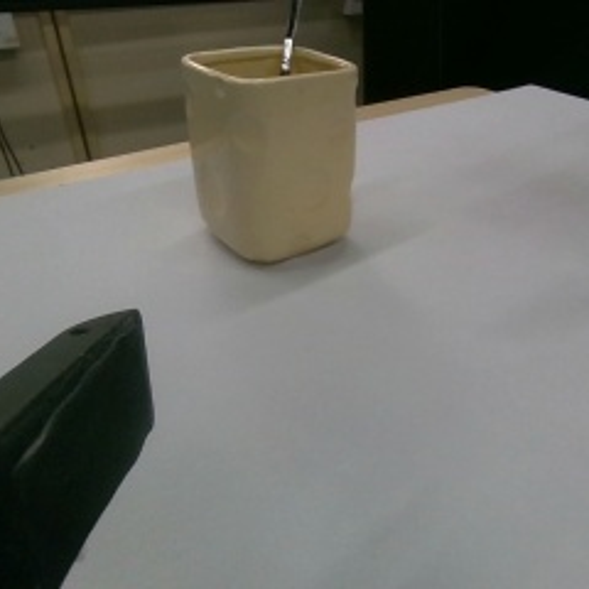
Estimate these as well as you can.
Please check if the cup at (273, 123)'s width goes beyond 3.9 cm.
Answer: Yes.
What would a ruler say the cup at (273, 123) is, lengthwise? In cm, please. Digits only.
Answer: 13.7
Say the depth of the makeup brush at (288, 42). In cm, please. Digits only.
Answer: 33.0
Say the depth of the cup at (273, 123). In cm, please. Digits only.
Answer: 27.2
